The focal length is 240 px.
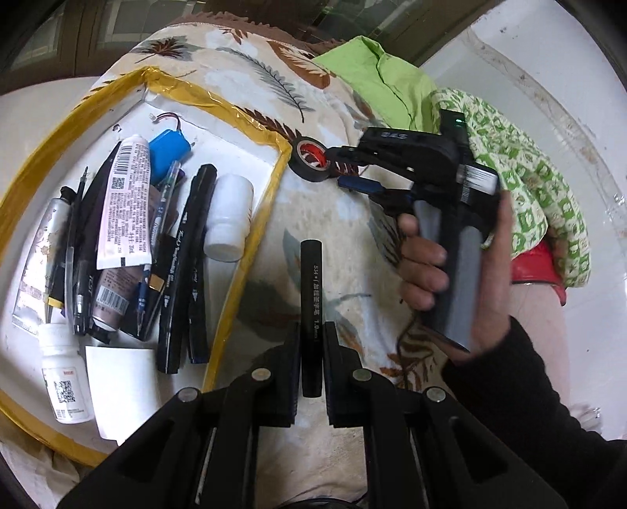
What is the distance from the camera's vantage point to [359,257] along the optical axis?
0.870ft

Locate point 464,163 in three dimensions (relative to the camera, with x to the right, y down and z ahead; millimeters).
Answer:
(119, -79, 147)

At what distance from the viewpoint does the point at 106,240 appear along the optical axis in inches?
4.21

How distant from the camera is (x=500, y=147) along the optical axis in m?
0.342

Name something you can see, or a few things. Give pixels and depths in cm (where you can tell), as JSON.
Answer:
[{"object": "blue battery pack", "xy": [169, 155], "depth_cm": 16.0}, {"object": "bright green cloth", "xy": [384, 86], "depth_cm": 43.6}, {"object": "red core", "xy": [314, 159], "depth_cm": 26.3}, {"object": "black pen", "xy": [312, 290], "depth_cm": 11.9}, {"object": "green-and-white patterned cloth", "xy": [525, 172]}, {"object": "leaf-patterned blanket", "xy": [337, 219], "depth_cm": 26.8}]

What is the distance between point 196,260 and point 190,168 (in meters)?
0.096

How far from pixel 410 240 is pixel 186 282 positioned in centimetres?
16.0

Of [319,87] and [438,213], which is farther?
[319,87]

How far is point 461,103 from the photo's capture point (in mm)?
366

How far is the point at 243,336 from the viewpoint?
17.0 cm

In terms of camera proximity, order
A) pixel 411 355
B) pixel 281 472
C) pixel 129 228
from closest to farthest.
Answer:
pixel 129 228
pixel 281 472
pixel 411 355

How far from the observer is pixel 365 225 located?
0.291 meters

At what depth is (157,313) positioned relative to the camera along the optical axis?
0.130 metres

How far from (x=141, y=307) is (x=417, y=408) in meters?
0.147

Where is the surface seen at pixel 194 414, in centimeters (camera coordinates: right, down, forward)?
(-3.5, 4.5, 5.6)

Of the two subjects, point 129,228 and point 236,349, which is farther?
point 236,349

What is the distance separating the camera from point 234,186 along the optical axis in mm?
168

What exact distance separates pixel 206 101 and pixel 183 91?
29mm
